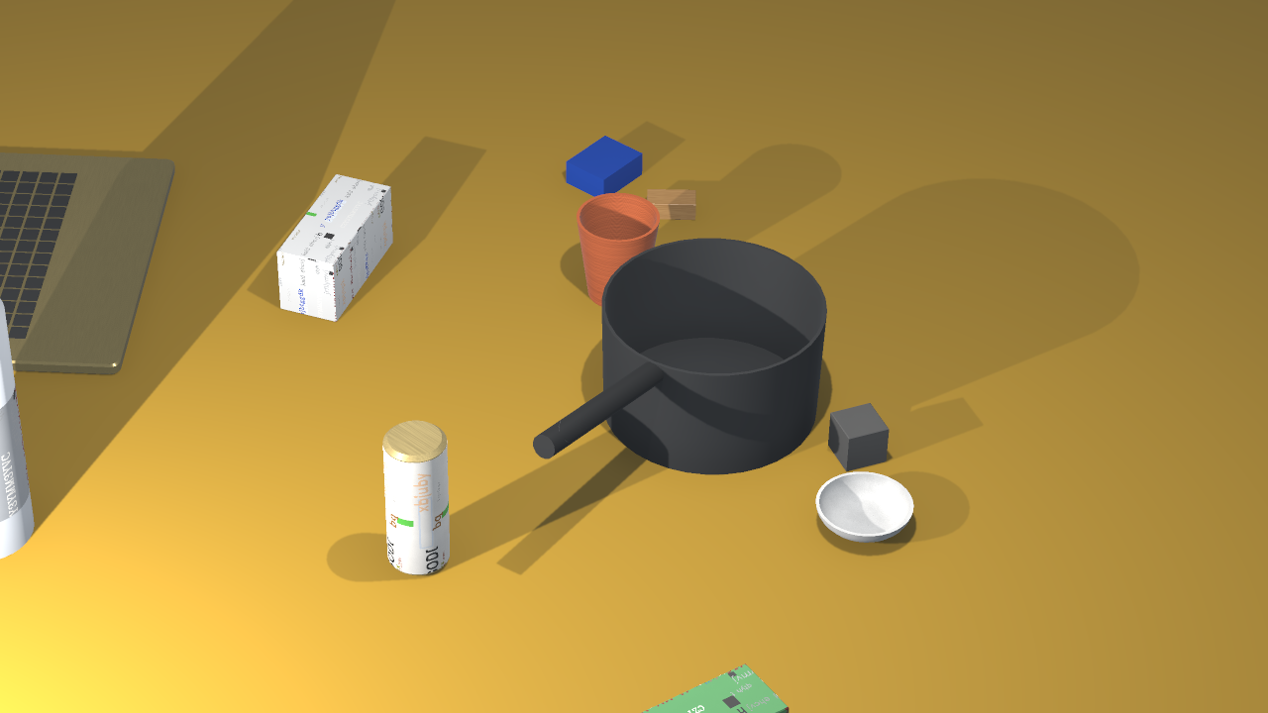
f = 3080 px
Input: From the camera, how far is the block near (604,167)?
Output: Somewhere near 3.05 m.
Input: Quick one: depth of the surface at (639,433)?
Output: Looks like 2.73 m.
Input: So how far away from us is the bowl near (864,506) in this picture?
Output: Close to 2.69 m.
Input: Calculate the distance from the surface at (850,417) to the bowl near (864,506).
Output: ~0.09 m
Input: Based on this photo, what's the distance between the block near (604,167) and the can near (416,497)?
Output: About 0.60 m.
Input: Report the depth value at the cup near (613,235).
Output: Roughly 2.93 m from the viewpoint.
